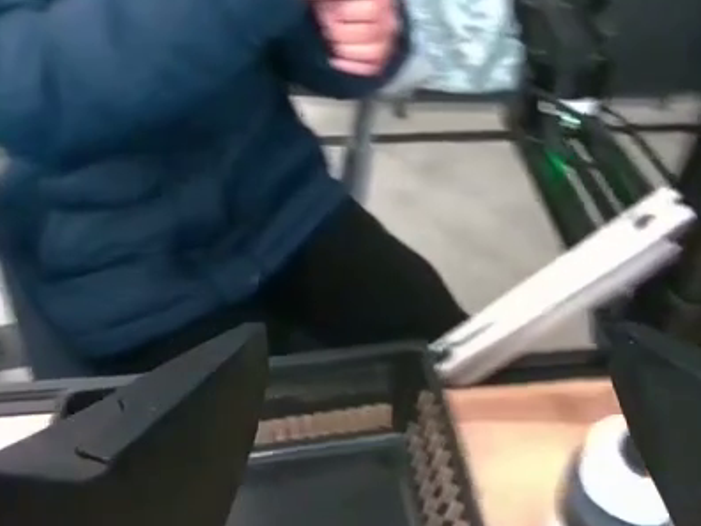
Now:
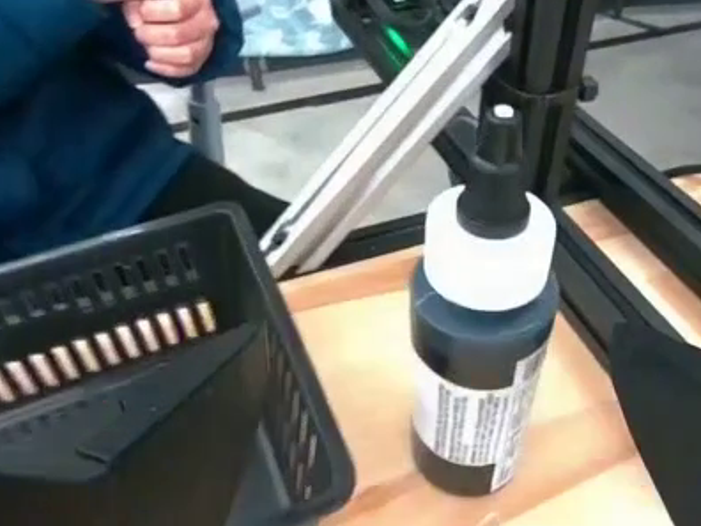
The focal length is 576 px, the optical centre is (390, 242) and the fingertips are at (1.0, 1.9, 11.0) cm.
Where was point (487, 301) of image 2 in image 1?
[622, 514]
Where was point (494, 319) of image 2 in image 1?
[625, 525]
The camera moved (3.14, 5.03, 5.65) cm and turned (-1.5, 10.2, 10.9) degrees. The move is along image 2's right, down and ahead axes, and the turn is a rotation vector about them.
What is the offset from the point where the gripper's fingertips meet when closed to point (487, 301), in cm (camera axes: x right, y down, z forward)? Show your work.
Same point in image 1: (622, 514)
Lens distortion: small
Corrected for the turn = (622, 514) rotated by (1.5, -10.2, -10.9) degrees = (550, 445)
Shift in y = 445 - 301 = 144 px
Pixels from centre = 445 - 242 = 203 px
Depth = (focal length * move down - pixels from centre * move ahead) / shift = (576 * 5.03 - 203 * 5.65) / 144 = (2897.28 - 1146.95) / 144 = 1750.33 / 144 = 12.2 cm
Right of the camera = (x - centre x) * depth / focal length = (487 - 390) * 12.2 / 576 = 2.1 cm
Down from the camera = (y - centre y) * depth / focal length = (301 - 242) * 12.2 / 576 = 1.2 cm
Offset = (right, down, depth) - fingertips = (2.1, 1.2, 12.2) - (1.0, 1.9, 11.0) = (1.1, -0.7, 1.2) cm
Is that point where the fingertips would close? maybe
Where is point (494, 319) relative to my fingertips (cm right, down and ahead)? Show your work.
Same point in image 1: (625, 525)
Lens distortion: small
Corrected for the turn = (625, 525) rotated by (1.5, -10.2, -10.9) degrees = (554, 454)
Shift in y = 454 - 319 = 135 px
Pixels from centre = 454 - 242 = 212 px
Depth = (focal length * move down - pixels from centre * move ahead) / shift = (576 * 5.03 - 212 * 5.65) / 135 = (2897.28 - 1197.8) / 135 = 1699.48 / 135 = 12.6 cm
Right of the camera = (x - centre x) * depth / focal length = (494 - 390) * 12.6 / 576 = 2.3 cm
Down from the camera = (y - centre y) * depth / focal length = (319 - 242) * 12.6 / 576 = 1.7 cm
Offset = (right, down, depth) - fingertips = (2.3, 1.7, 12.6) - (1.0, 1.9, 11.0) = (1.3, -0.2, 1.6) cm
Is that point where the fingertips would close? no
